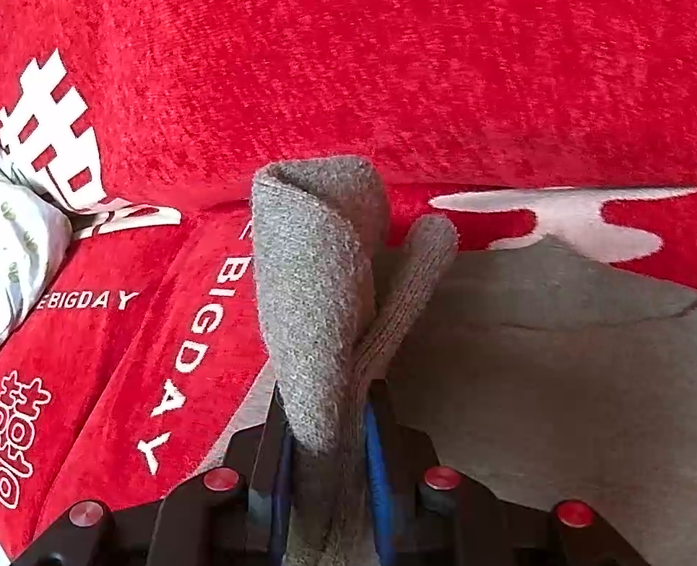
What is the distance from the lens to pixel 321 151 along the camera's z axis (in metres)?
0.263

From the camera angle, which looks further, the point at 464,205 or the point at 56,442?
the point at 56,442

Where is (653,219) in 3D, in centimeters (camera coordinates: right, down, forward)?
(17.5, -3.6, 20.9)

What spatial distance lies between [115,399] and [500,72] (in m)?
0.377

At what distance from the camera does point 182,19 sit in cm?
22.9

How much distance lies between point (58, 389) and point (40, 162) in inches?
13.25

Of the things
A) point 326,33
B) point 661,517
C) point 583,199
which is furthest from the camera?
point 583,199

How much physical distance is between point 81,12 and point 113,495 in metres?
0.424

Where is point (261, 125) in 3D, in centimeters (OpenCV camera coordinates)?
(-5.5, -9.9, 26.5)

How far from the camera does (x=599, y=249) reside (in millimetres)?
217

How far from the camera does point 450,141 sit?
8.80 inches

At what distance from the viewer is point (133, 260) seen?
507 millimetres

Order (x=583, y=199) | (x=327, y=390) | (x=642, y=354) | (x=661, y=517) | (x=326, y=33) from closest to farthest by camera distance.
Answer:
(x=327, y=390) → (x=661, y=517) → (x=642, y=354) → (x=326, y=33) → (x=583, y=199)

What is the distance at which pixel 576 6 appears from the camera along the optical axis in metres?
0.136

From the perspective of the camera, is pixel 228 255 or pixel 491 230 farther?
pixel 228 255

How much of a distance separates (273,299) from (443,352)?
128 mm

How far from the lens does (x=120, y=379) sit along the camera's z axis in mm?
359

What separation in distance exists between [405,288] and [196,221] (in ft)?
1.433

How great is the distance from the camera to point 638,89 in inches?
5.82

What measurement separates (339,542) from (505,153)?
0.201 meters

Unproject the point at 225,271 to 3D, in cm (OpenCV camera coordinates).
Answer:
(-10.6, -1.0, 37.4)

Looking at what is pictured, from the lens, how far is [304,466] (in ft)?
0.319

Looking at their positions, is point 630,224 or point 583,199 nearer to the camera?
point 630,224
